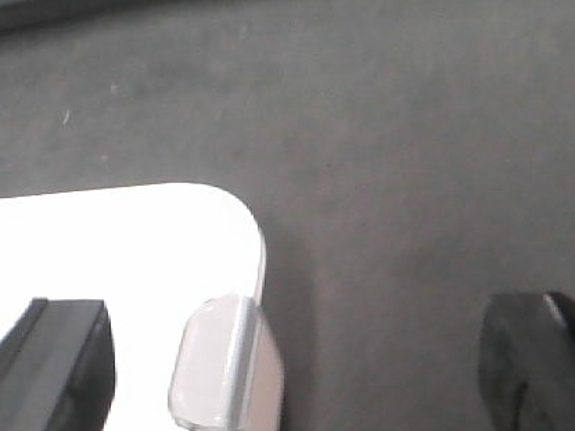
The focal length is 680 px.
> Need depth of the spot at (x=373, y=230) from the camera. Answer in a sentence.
The estimated depth of the spot at (x=373, y=230) from the camera is 54.5 cm.
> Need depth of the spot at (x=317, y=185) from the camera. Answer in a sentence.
The estimated depth of the spot at (x=317, y=185) from the camera is 59.6 cm.
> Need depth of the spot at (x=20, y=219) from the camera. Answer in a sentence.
The estimated depth of the spot at (x=20, y=219) from the camera is 42.6 cm.
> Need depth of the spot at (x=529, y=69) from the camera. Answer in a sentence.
The estimated depth of the spot at (x=529, y=69) from the camera is 61.9 cm.
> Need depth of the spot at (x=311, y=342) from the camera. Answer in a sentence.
The estimated depth of the spot at (x=311, y=342) from the camera is 49.1 cm.
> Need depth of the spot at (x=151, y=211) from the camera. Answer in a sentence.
The estimated depth of the spot at (x=151, y=211) from the camera is 41.2 cm.
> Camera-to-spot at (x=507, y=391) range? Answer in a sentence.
Measured from the camera, the spot at (x=507, y=391) is 10.6 cm away.
